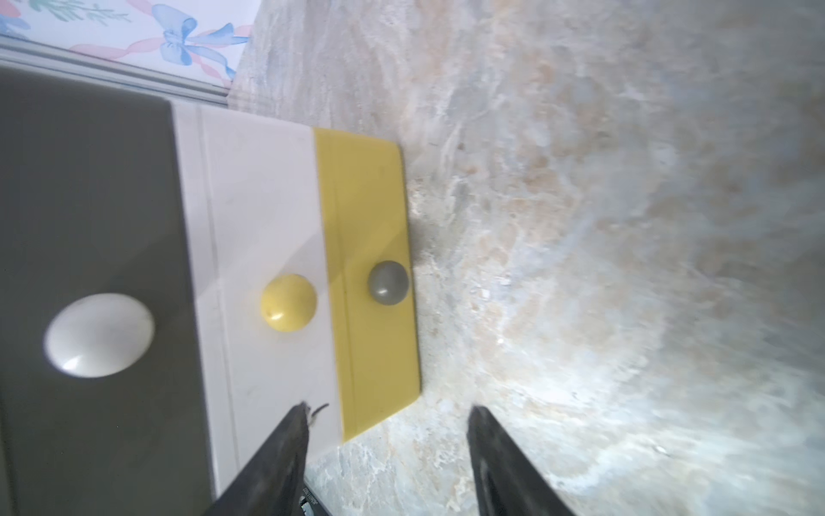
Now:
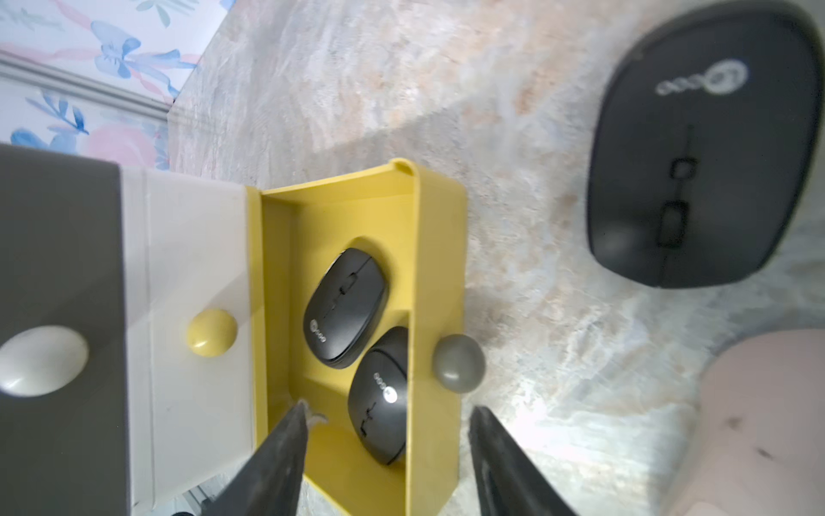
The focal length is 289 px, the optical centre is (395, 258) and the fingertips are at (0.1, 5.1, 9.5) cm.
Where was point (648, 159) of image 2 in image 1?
out of view
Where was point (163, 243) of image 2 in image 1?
[227, 194]
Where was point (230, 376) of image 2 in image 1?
[312, 354]
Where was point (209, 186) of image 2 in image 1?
[272, 126]
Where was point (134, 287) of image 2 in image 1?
[199, 249]
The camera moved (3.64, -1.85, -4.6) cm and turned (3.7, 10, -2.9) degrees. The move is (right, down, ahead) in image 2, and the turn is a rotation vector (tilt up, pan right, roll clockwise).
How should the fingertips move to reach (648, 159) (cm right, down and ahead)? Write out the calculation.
In image 1: out of view, so can't triangulate
Depth by eye ≈ 11.4 cm
Right of the camera ≈ 10.1 cm
Down from the camera ≈ -3.6 cm
From the fingertips = (right, down, depth) − fingertips = (10.1, -3.6, 11.4) − (0.1, 5.1, 9.5) = (10.0, -8.7, 1.9) cm
Between the fingers? no
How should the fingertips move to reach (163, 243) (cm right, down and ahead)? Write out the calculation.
In image 1: (227, 194)
Lens distortion: small
With the camera's turn undone = (227, 194) rotated by (-3.7, -10, 2.9) degrees = (158, 196)
Parallax in y = 196 − 243 = -47 px
Pixels from centre = 196 − 258 = -62 px
Depth = (focal length × move down − pixels from centre × move ahead) ÷ parallax = (289 × (-1.85) − (-62) × (-4.6)) ÷ (-47) = (-534.65 − 285.2) ÷ (-47) = -819.85 ÷ (-47) = 17.4 cm
Right of the camera = (x − centre x) × depth ÷ focal length = (163 − 395) × 17.4 ÷ 289 = -14.0 cm
Down from the camera = (y − centre y) × depth ÷ focal length = (243 − 258) × 17.4 ÷ 289 = -0.9 cm
From the fingertips = (right, down, depth) − fingertips = (-14.0, -0.9, 17.4) − (0.1, 5.1, 9.5) = (-14.1, -6.0, 7.9) cm
Between the fingers? no
